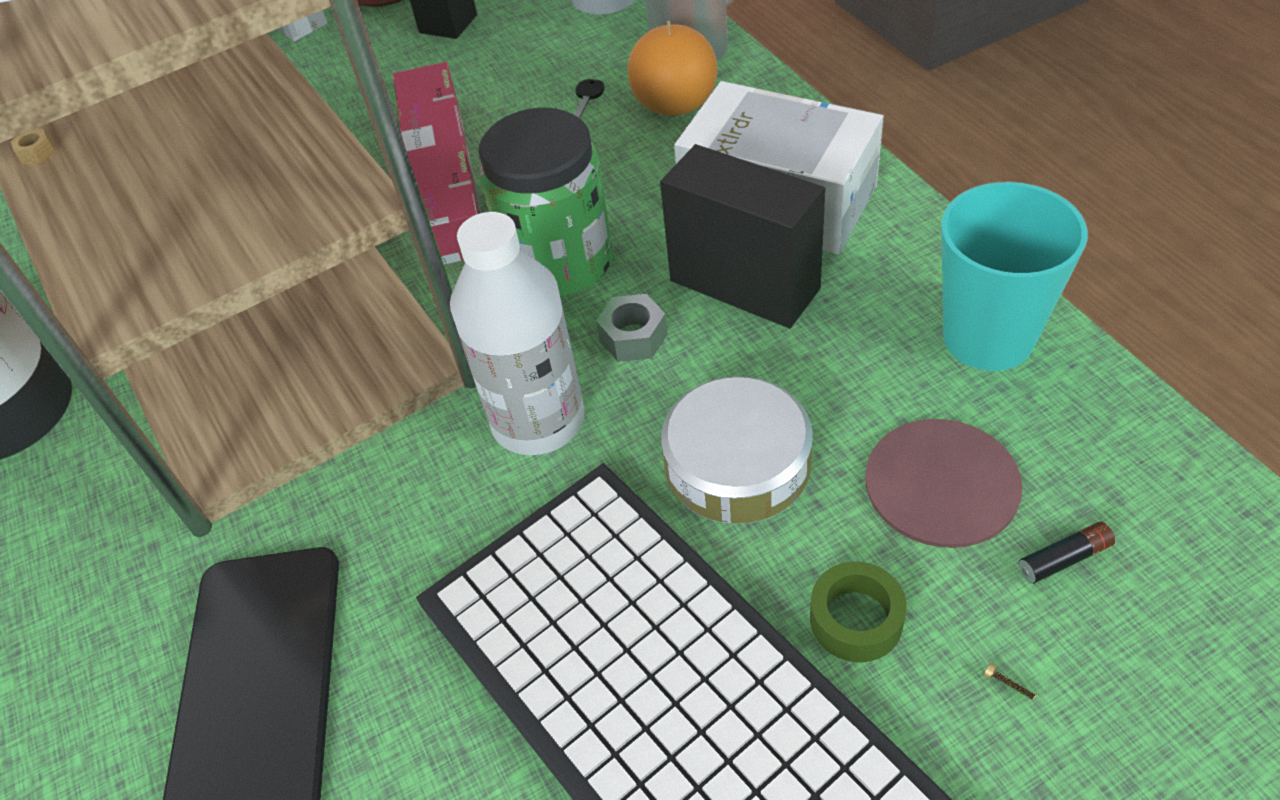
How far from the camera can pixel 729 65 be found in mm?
880

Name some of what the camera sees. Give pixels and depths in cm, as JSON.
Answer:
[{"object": "can", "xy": [737, 449], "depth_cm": 59.2}]

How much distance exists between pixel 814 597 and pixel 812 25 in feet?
6.42

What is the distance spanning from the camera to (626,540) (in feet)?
1.92

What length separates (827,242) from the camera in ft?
2.38

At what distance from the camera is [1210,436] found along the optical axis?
24.00 inches

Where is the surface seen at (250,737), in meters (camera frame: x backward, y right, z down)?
(-0.542, -0.197, 0.171)

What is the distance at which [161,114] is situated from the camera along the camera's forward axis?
65.2cm

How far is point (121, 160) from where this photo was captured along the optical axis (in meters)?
0.63

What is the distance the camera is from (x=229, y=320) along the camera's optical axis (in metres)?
0.73

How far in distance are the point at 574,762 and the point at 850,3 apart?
81.54 inches

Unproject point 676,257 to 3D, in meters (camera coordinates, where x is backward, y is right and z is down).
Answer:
(-0.706, 0.024, -0.094)

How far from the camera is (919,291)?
27.62 inches

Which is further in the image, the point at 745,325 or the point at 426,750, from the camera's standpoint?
the point at 745,325

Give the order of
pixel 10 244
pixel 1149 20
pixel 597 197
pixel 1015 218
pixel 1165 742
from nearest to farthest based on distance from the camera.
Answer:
pixel 1165 742 → pixel 1015 218 → pixel 597 197 → pixel 10 244 → pixel 1149 20

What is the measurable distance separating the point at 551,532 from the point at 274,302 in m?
0.28

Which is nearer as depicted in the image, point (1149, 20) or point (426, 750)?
point (426, 750)

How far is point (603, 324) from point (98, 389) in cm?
29.1
